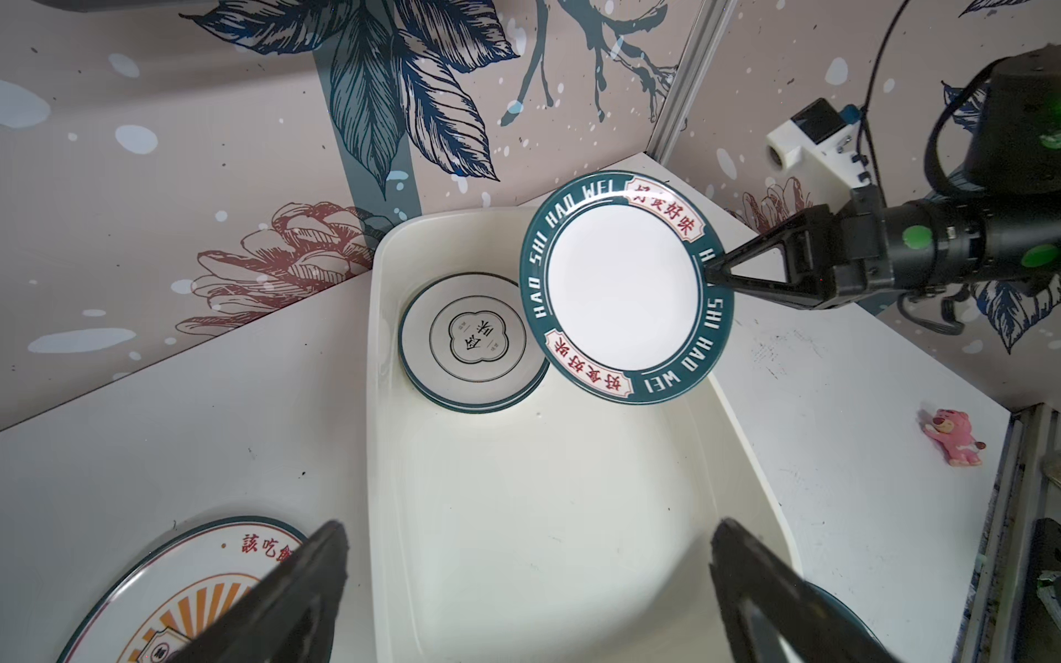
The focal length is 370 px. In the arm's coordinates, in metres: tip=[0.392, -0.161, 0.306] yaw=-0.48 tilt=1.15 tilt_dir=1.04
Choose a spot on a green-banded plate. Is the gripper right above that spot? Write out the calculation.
Green-banded plate: at (626, 288)
Going straight down, the gripper lands at: (484, 616)
Gap right in the picture: about 0.098 m
Gap up in the picture: about 0.199 m
Picture right, in the arm's axes = (cos(yaw), sin(yaw)) = (cos(-0.48), sin(-0.48)) = (0.887, -0.462)
Picture up, in the arm's axes = (-sin(yaw), cos(yaw)) = (0.462, 0.887)
Move = gap right * picture right + gap up * picture up = 0.098 * (0.887, -0.462) + 0.199 * (0.462, 0.887) = (0.179, 0.131) m
Target = tip + move = (0.392, -0.161) + (0.179, 0.131) = (0.571, -0.030) m
Distance to move = sqrt(0.179^2 + 0.131^2) = 0.222 m
Lined up (within 0.02 m)? 0.222 >= 0.02, so no
